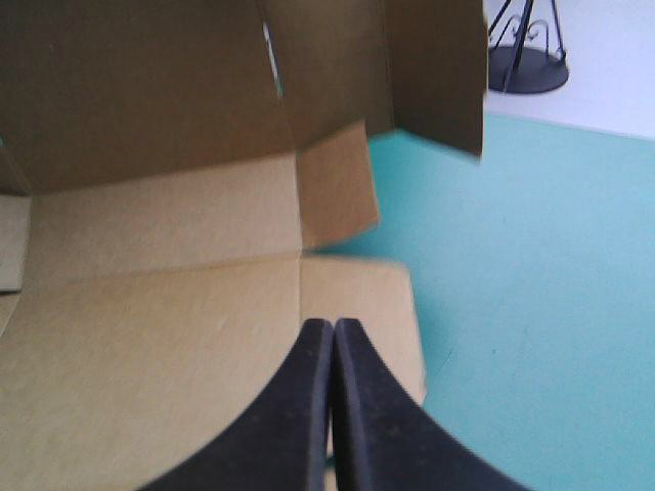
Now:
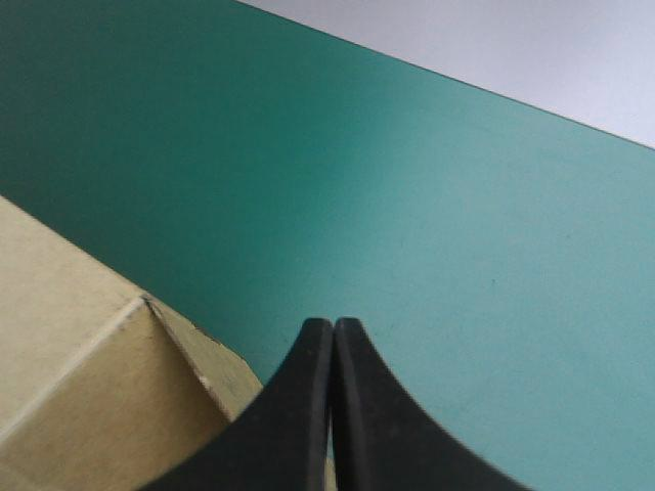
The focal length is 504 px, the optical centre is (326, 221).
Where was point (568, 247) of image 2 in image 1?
[558, 194]
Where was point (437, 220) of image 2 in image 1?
[450, 188]
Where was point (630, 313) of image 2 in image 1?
[620, 227]
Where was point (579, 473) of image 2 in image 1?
[613, 328]
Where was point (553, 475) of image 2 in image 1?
[591, 331]
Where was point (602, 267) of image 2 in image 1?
[588, 203]
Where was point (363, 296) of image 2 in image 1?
[402, 237]
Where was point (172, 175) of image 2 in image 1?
hidden
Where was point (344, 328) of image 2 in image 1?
on the gripper
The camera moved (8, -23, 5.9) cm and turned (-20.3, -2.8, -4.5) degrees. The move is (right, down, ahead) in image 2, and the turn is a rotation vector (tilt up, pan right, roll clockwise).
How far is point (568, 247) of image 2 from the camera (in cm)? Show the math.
Same point in image 1: (558, 194)
Lens distortion: small
Without the rotation = (558, 194) rotated by (20.3, 2.8, 4.5) degrees = (618, 23)
Shift in y = 23 - 247 = -224 px
Pixels from centre = 23 - 221 = -198 px
Depth = (focal length * move down - pixels from centre * move ahead) / shift = (504 * (-23) - (-198) * 5.9) / (-224) = (-11592 - (-1168.2)) / (-224) = -10423.8 / (-224) = 46.5 cm
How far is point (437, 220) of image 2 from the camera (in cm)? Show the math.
Same point in image 1: (450, 188)
Lens distortion: small
Without the rotation = (450, 188) rotated by (20.3, 2.8, 4.5) degrees = (499, 7)
Shift in y = 7 - 220 = -213 px
Pixels from centre = 7 - 221 = -214 px
Depth = (focal length * move down - pixels from centre * move ahead) / shift = (504 * (-23) - (-214) * 5.9) / (-213) = (-11592 - (-1262.6)) / (-213) = -10329.4 / (-213) = 48.5 cm
